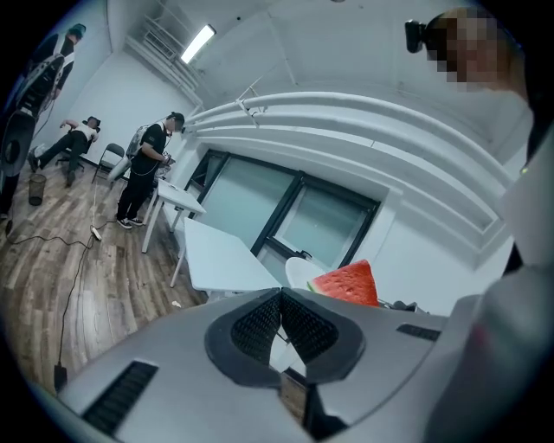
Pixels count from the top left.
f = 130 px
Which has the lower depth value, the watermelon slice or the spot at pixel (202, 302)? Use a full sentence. Measured from the camera, the closer of the watermelon slice and the spot at pixel (202, 302) is the watermelon slice.
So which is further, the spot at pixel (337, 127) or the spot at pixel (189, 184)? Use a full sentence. In this photo, of the spot at pixel (337, 127) and the spot at pixel (189, 184), the more distant one is the spot at pixel (189, 184).
